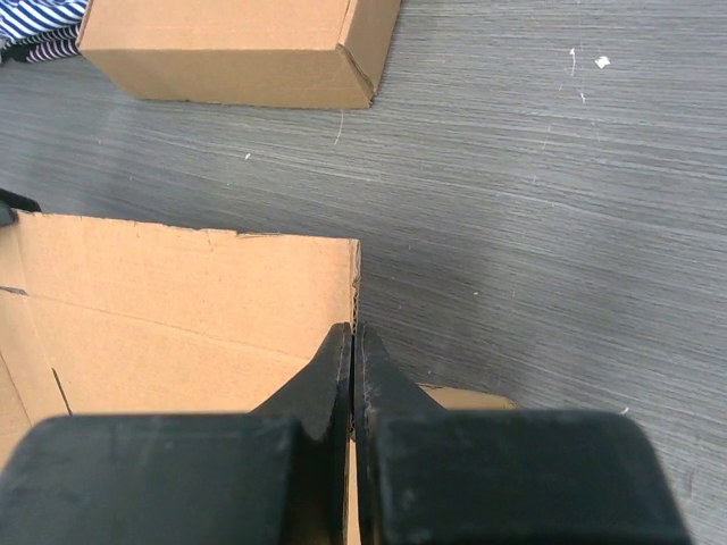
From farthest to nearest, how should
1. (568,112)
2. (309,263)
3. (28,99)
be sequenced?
1. (28,99)
2. (568,112)
3. (309,263)

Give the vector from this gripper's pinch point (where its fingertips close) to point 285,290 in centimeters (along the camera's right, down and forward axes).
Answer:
(-3.0, -1.2, 4.9)

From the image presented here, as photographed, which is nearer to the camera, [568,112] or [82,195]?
[568,112]

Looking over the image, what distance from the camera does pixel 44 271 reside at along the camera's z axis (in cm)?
27.4

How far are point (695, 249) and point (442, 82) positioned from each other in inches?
7.39

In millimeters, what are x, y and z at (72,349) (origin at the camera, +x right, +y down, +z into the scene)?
(-182, 46, 282)

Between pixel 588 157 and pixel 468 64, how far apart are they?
4.13 inches

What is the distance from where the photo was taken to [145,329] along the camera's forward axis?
9.73 inches

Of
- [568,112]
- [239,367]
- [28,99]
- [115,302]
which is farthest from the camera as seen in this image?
[28,99]

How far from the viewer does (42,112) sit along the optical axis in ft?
1.583

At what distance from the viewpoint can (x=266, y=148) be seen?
360mm

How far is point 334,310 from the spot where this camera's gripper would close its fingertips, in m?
0.042

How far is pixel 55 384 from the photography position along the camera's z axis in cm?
30.1

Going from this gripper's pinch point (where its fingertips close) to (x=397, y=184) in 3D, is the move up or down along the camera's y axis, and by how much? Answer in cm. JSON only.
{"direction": "up", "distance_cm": 8.3}

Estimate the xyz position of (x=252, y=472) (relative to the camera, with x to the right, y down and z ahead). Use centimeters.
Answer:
(-0.8, 1.4, 3.2)

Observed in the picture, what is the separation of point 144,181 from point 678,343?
0.423 meters

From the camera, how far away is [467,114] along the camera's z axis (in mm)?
301

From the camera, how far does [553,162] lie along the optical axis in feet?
0.901

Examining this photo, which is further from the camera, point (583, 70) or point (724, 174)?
point (583, 70)

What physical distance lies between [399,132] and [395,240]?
79 mm

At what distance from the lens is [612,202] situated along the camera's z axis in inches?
10.19

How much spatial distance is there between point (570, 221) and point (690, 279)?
0.224 ft

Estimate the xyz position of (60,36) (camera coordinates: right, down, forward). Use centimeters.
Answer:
(-30.3, -24.6, 45.1)

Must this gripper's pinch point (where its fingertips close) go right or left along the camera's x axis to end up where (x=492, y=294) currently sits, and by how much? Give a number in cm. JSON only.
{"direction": "right", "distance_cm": 8.6}

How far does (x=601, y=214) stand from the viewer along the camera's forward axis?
0.260m

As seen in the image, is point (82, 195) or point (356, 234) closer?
point (356, 234)

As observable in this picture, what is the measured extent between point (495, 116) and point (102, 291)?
266 mm
